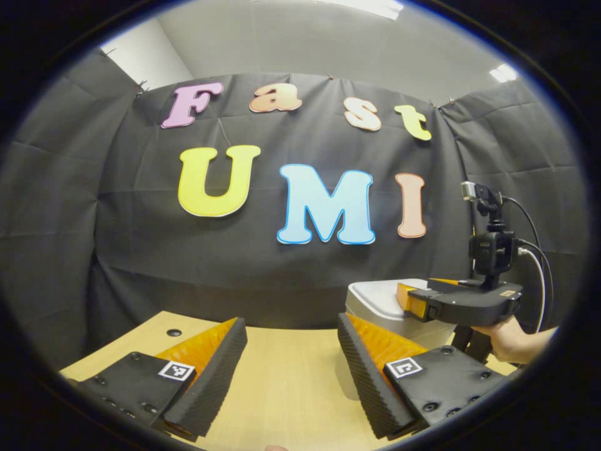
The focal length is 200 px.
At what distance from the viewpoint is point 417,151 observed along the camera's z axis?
2.972ft

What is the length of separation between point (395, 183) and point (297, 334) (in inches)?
33.70

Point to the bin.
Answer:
(374, 300)

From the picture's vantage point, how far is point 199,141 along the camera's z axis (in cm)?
74.9

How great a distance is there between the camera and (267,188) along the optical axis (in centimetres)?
76.2

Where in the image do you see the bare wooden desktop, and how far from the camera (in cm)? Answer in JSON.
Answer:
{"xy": [283, 376], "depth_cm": 40.6}

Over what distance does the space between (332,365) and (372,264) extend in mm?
479

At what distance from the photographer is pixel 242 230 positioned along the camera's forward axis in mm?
725

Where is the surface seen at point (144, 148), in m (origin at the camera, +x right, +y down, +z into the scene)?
(-0.757, -0.441, 0.696)

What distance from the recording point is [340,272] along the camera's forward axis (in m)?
0.75

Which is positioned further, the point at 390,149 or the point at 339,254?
the point at 390,149

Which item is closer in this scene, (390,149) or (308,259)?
(308,259)

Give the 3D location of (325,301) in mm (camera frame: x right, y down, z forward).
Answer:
(103, 338, 731)

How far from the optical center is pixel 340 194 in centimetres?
79.8

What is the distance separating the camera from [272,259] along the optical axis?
2.382 ft

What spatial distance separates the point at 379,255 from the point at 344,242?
179 millimetres

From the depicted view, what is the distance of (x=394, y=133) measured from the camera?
897 mm

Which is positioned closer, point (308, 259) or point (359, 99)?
point (308, 259)

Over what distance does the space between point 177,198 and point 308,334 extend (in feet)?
2.65
